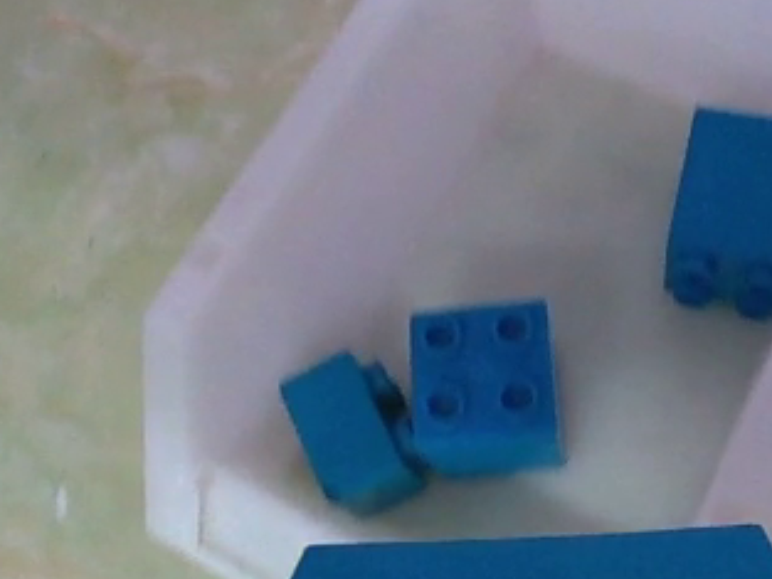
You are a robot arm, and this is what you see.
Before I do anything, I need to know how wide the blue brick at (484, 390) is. 3.2 cm
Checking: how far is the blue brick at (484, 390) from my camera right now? 21.2 cm
